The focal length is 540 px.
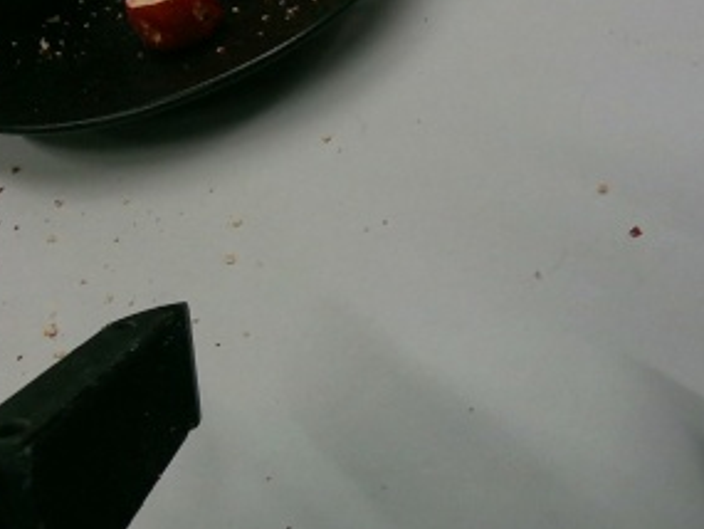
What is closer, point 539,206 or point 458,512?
point 458,512

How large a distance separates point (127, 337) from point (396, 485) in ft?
0.200

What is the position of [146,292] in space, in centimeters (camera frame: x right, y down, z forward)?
(-5.7, 0.8, 15.7)

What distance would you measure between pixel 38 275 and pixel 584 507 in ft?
0.538

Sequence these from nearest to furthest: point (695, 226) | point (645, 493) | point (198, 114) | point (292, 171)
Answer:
point (645, 493) < point (695, 226) < point (292, 171) < point (198, 114)

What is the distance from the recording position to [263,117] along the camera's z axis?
18.9 cm

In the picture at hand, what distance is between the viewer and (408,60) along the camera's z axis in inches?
7.35

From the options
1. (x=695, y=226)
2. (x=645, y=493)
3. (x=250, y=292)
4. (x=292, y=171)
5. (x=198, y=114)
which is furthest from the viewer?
(x=198, y=114)

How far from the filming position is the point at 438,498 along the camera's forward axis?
0.343 feet

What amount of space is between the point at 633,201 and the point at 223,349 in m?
0.111

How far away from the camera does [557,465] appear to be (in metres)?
0.102

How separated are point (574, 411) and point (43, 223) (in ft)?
0.567

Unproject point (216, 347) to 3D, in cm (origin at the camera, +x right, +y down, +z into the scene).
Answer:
(-3.4, 2.1, 14.0)

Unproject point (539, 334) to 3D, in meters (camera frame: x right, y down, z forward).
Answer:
(0.043, 0.016, 0.118)

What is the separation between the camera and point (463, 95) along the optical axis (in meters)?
0.169

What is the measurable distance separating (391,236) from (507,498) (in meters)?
0.072

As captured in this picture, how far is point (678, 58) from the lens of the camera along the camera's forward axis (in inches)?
6.07

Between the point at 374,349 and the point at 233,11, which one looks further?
the point at 233,11

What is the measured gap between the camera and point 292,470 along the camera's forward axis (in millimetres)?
116

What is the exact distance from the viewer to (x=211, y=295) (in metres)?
0.150

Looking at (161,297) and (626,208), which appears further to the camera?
(161,297)

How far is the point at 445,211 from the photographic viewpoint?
0.475ft

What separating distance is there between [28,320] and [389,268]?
0.348 feet
